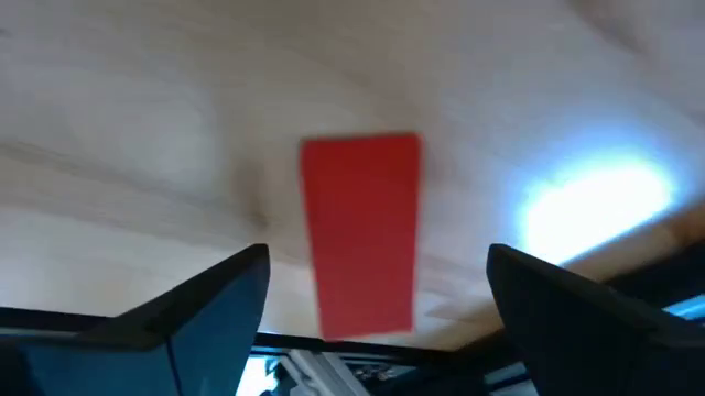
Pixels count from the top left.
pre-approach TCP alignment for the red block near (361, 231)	0.3 in left, 0.2 in up.
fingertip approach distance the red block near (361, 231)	0.3 in.
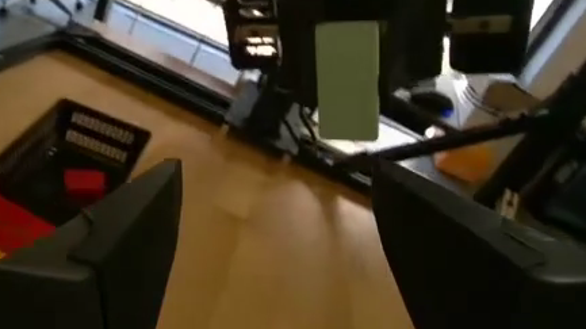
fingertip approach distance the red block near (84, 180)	11.4 in.
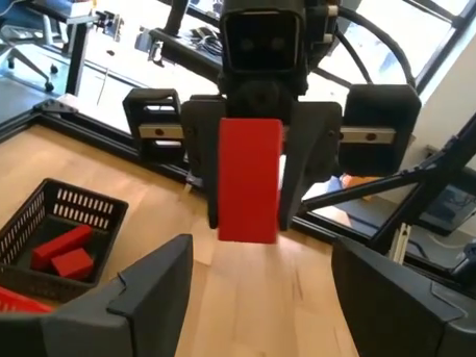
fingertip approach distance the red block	2.7 in.
